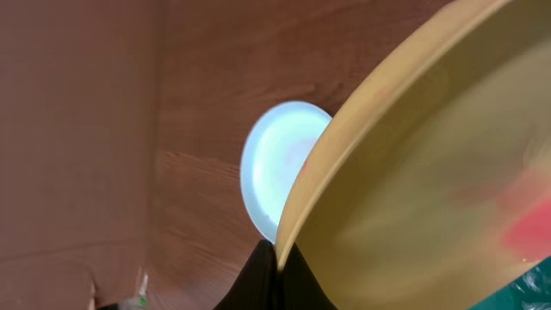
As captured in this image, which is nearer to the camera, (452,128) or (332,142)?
(332,142)

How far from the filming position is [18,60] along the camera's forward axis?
50.8 centimetres

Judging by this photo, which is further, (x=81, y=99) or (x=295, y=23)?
(x=81, y=99)

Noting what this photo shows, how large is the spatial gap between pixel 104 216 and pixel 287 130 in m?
0.513

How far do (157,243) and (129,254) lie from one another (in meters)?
0.082

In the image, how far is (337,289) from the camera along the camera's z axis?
0.458 ft

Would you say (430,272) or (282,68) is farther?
(282,68)

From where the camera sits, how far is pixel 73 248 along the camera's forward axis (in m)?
0.594

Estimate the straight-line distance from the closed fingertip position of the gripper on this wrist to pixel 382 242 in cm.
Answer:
7.1

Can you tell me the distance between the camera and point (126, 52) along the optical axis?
633 mm

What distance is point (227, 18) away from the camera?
496 millimetres

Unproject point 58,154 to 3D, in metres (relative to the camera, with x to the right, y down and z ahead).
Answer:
(-0.443, -0.003, 0.563)

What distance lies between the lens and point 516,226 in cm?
15.8

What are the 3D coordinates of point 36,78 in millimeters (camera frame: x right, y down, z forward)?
(-459, -147, 528)

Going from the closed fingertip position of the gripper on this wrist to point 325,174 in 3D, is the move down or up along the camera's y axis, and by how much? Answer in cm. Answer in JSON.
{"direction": "up", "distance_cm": 2.9}

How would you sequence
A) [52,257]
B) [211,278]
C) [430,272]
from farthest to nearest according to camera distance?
1. [52,257]
2. [211,278]
3. [430,272]

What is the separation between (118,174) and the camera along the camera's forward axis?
0.644 meters

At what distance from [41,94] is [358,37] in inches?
23.23

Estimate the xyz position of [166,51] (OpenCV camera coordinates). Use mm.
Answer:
(-265, -251, 669)

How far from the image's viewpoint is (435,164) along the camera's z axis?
126mm

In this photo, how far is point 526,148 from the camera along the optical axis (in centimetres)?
13.3

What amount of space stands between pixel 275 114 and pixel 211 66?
22.6 centimetres

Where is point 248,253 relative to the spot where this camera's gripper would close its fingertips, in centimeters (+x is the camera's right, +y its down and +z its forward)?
(-4.3, 11.7, 33.7)

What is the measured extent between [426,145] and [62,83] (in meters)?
0.675

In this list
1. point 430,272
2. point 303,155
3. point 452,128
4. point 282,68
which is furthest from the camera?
point 282,68

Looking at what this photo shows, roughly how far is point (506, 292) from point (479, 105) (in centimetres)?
17.8

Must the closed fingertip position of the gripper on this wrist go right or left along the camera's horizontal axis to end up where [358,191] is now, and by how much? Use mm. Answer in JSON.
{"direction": "right", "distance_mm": 34}
